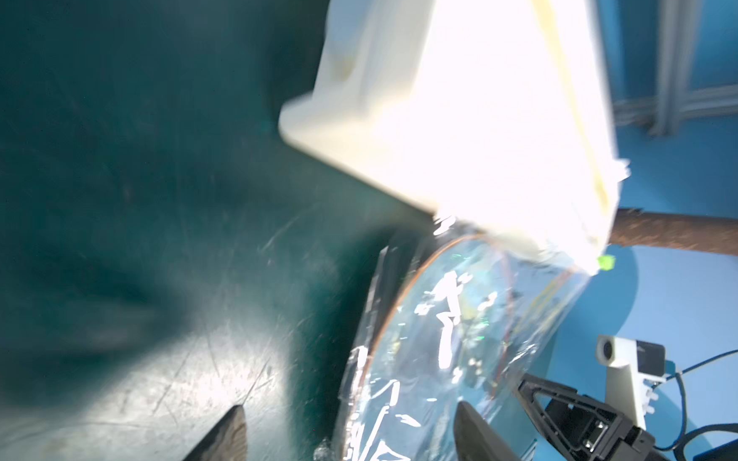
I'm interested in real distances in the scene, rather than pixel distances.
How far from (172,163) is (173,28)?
0.133 ft

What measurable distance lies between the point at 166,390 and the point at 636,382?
0.404m

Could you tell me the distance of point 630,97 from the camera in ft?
1.952

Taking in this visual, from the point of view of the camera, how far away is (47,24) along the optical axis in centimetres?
7.1

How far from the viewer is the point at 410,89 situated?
6.7cm

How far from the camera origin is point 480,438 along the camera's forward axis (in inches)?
3.04

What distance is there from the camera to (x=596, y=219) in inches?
10.03

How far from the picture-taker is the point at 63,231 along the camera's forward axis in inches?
3.07

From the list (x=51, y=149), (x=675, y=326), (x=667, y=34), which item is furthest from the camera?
(x=675, y=326)

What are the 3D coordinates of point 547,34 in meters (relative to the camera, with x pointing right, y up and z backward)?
(0.065, 0.067, -0.109)

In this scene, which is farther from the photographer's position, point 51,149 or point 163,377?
point 163,377

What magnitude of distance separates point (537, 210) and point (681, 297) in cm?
62.2

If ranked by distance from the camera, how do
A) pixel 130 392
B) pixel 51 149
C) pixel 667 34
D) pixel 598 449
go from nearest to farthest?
pixel 51 149
pixel 130 392
pixel 598 449
pixel 667 34

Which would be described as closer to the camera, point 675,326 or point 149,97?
point 149,97

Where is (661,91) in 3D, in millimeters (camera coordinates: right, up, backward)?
(478, 213, -500)

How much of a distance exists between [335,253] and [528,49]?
11.4 cm

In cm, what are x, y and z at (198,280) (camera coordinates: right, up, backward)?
(-6.8, -1.9, -10.7)

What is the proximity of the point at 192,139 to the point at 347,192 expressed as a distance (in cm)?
7.5

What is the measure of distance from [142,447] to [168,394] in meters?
0.020

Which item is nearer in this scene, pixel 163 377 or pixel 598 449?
pixel 163 377

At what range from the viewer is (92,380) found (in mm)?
88

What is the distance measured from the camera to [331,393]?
169 millimetres

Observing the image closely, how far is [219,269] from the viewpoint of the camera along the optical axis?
0.112m
